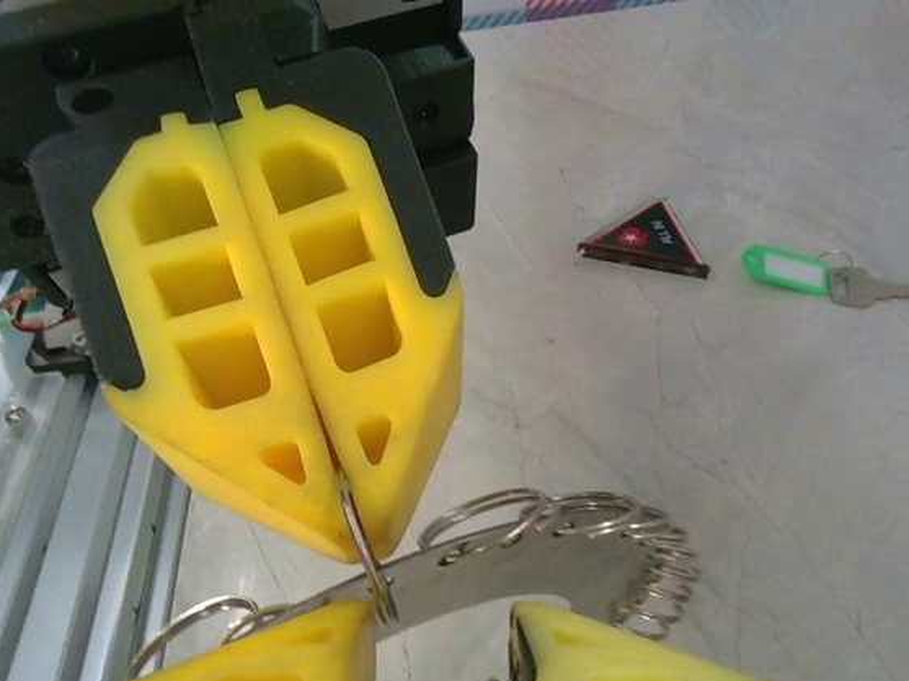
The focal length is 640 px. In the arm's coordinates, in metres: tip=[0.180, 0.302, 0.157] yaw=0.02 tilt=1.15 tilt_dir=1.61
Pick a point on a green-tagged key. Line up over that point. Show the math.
Green-tagged key: pixel (772, 265)
Spot straight below the gripper: below the picture
Gap right in the picture ≈ 0.166 m
Gap up in the picture ≈ 0.227 m
Picture right, in the arm's axes = (cos(yaw), sin(yaw)) = (cos(0.02), sin(0.02)) = (1.000, 0.020)
Picture up, in the arm's axes = (-sin(yaw), cos(yaw)) = (-0.020, 1.000)
Move = gap right · picture right + gap up · picture up = 0.166 · (1.000, 0.020) + 0.227 · (-0.020, 1.000) = (0.161, 0.230) m
Target = tip + move = (0.180, 0.302) + (0.161, 0.230) = (0.341, 0.532) m
Length of the move = √(0.161² + 0.230²) = 0.281 m
Lined up to begin with (within 0.02 m)? 0.281 ≥ 0.02, so no
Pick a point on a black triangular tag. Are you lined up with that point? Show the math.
Black triangular tag: pixel (648, 240)
Spot straight below the gripper: below the picture
Gap right in the picture ≈ 0.109 m
Gap up in the picture ≈ 0.256 m
Picture right, in the arm's axes = (cos(yaw), sin(yaw)) = (cos(0.02), sin(0.02)) = (1.000, 0.020)
Picture up, in the arm's axes = (-sin(yaw), cos(yaw)) = (-0.020, 1.000)
Move = gap right · picture right + gap up · picture up = 0.109 · (1.000, 0.020) + 0.256 · (-0.020, 1.000) = (0.104, 0.258) m
Target = tip + move = (0.180, 0.302) + (0.104, 0.258) = (0.284, 0.560) m
Length of the move = √(0.104² + 0.258²) = 0.278 m
Lined up (within 0.02 m)? 0.278 ≥ 0.02, so no
